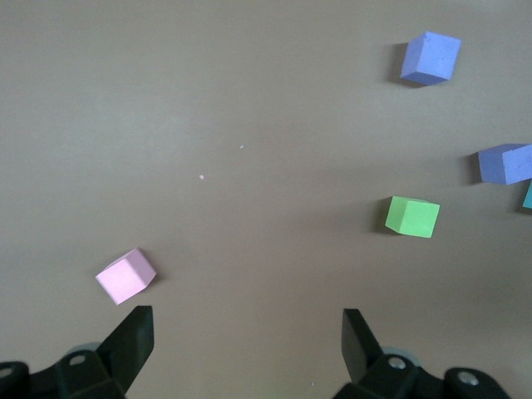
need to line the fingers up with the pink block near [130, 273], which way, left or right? Left
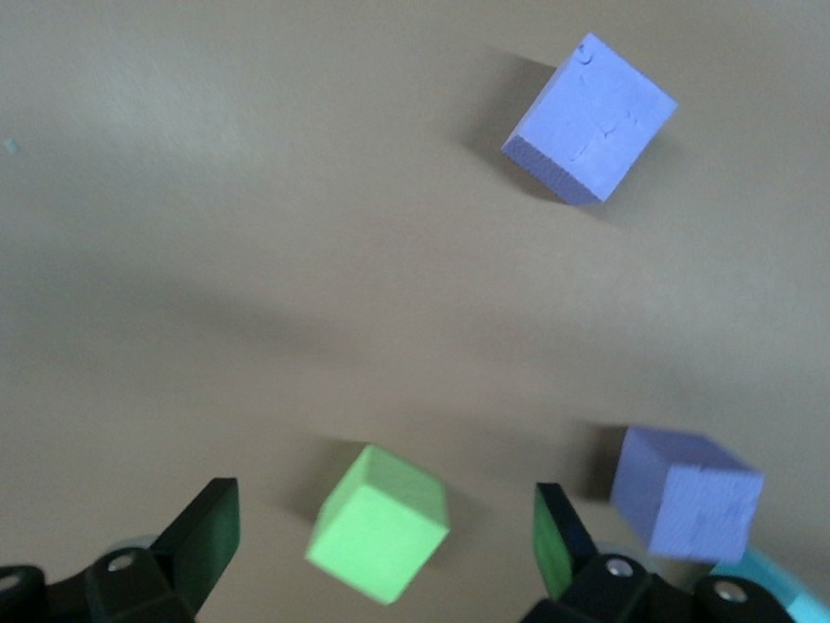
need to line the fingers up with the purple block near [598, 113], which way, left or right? Right
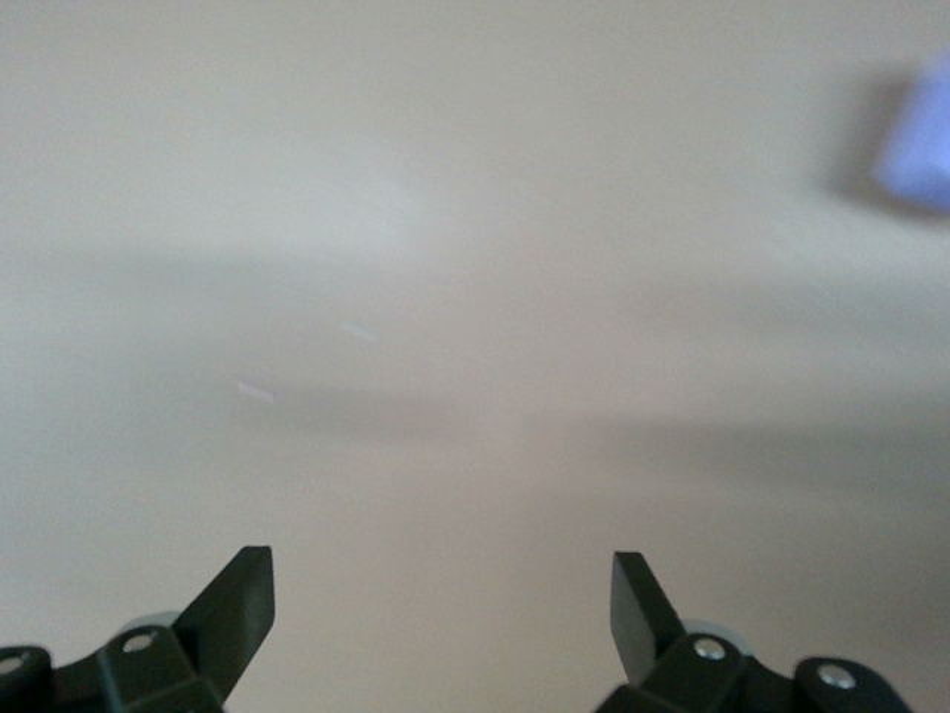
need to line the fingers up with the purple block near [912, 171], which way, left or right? Right
